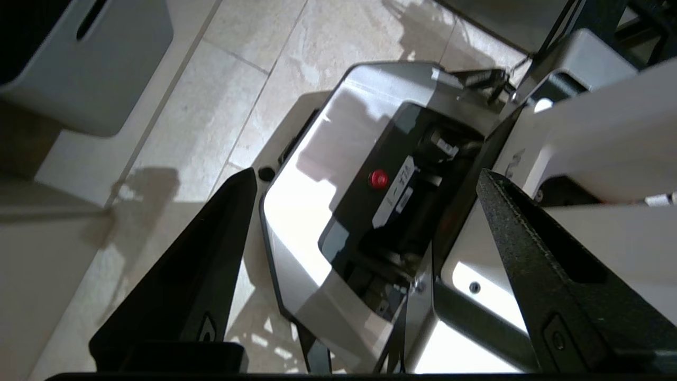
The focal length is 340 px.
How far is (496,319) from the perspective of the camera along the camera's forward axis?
10.81 inches

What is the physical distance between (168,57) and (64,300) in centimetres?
46.0

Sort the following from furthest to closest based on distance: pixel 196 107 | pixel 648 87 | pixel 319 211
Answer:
pixel 196 107 → pixel 319 211 → pixel 648 87

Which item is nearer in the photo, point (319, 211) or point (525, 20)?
point (319, 211)

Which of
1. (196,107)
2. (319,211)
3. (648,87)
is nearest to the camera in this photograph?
(648,87)

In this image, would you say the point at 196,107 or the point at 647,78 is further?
the point at 196,107

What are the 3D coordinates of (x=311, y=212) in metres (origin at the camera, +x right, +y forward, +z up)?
(-0.032, 0.460, -0.024)

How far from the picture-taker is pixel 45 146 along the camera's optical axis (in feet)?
1.87

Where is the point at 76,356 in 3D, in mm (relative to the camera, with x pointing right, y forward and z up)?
(-460, 605, -291)

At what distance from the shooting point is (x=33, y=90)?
344 millimetres

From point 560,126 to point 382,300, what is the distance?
1.044 feet

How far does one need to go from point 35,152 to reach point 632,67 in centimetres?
81.8

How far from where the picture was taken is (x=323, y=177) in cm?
46.7

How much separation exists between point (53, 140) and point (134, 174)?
13.1cm

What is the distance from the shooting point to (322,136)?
0.47m

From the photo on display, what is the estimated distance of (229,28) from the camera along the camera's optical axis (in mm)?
699

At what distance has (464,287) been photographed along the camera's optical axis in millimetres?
273

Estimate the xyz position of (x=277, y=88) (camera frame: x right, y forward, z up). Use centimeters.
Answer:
(-12.1, 72.0, 22.3)

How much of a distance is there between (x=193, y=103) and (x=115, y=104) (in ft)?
0.55

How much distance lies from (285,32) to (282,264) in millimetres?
521

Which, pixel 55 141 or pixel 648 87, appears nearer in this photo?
pixel 648 87

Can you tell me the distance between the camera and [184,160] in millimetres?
670

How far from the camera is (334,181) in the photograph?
47.1 cm
